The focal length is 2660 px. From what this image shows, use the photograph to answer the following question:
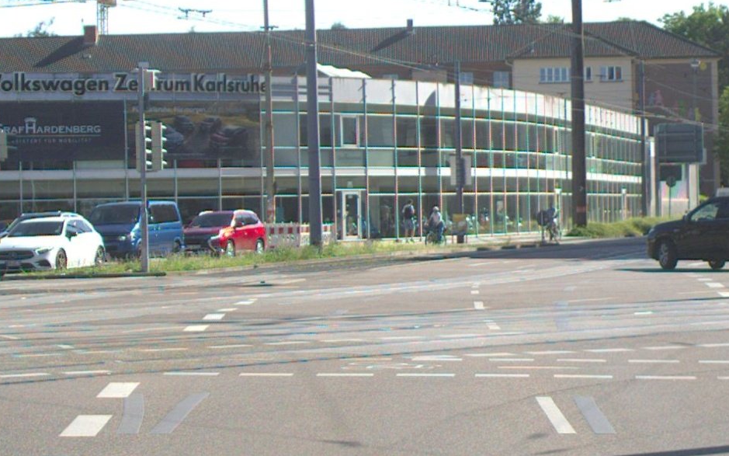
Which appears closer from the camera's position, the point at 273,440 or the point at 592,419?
the point at 273,440

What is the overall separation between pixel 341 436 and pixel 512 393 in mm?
3765

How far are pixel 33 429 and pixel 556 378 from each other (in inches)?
230

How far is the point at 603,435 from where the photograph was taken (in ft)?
59.8

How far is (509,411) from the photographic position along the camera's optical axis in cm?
1998

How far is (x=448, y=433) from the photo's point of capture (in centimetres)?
1855

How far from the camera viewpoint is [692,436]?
18.2 metres

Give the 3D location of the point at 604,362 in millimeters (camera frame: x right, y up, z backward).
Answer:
(2225, -1241, -24684)

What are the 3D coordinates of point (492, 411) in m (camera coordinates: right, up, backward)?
(0.96, -1.37, -19.99)

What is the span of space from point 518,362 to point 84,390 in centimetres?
466

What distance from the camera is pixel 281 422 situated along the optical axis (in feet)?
62.7

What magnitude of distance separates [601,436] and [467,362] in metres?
6.59

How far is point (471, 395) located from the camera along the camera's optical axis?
69.9ft

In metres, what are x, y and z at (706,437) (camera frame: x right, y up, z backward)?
(2.32, -1.42, -18.10)

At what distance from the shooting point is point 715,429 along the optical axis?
18831 mm

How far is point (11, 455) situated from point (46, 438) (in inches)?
36.5

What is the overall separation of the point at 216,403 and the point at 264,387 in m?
1.63

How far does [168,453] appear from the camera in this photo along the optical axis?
17079mm

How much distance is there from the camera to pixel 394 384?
22.3 meters
